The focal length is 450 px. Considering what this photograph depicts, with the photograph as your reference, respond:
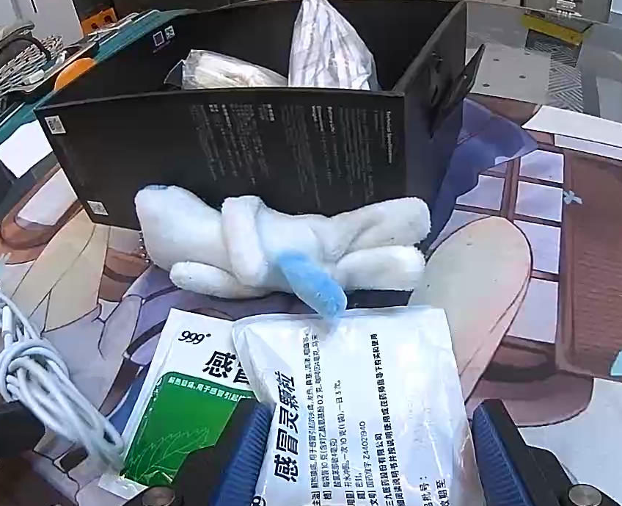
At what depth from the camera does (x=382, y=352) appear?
0.130 metres

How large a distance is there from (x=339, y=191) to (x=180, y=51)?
0.599 feet

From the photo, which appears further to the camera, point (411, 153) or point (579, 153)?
point (579, 153)

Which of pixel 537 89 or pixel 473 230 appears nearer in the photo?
pixel 473 230

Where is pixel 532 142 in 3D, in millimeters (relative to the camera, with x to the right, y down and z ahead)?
(116, -62, 215)

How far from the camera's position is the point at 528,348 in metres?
0.132

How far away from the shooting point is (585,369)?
12.2 centimetres

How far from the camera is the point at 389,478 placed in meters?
0.103

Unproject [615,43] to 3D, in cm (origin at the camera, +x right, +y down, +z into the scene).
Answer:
(29.0, -22.0, 33.7)

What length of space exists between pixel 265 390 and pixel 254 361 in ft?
0.037

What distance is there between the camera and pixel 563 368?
12.4cm

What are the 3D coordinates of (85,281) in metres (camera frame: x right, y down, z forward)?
(-0.109, 0.011, 0.196)

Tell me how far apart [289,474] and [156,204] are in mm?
110

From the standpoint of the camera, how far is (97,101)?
15.8 cm

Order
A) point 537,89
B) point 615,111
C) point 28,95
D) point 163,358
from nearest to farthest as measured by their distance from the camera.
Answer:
point 163,358 → point 615,111 → point 537,89 → point 28,95

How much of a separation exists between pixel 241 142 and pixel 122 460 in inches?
4.39

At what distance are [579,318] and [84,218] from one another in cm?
24.9

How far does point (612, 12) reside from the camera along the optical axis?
153.9 cm

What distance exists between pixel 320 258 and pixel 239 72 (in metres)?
0.114

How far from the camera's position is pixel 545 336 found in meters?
0.134

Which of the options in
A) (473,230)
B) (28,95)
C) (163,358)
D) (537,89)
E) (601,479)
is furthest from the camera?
(28,95)

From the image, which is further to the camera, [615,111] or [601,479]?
[615,111]

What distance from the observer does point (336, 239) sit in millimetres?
144
